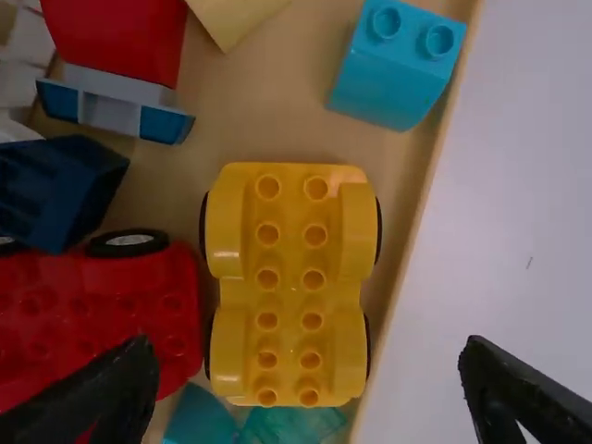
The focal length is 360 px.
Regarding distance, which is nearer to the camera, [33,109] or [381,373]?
[33,109]

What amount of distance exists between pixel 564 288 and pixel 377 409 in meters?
0.101

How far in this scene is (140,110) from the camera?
0.397 feet

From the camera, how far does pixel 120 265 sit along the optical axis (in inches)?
4.63

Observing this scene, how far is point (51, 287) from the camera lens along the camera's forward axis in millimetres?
124

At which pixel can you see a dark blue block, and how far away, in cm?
(55, 190), 10.9 cm

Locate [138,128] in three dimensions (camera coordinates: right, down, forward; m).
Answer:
(-0.057, -0.034, 0.124)

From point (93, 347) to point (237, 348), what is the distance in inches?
2.06

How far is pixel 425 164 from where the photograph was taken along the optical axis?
14.1cm

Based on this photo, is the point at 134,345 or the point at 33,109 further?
the point at 33,109

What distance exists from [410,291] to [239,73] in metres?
0.113

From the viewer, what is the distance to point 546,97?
0.140 m

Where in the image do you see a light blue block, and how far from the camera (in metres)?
[398,60], 0.107 metres

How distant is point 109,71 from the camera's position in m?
0.118

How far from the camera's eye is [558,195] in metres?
0.149

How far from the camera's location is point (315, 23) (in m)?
0.131

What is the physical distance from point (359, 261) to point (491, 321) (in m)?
0.084

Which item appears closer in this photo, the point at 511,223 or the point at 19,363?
the point at 19,363

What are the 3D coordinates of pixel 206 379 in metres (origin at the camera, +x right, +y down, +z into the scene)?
(-0.044, 0.069, 0.161)
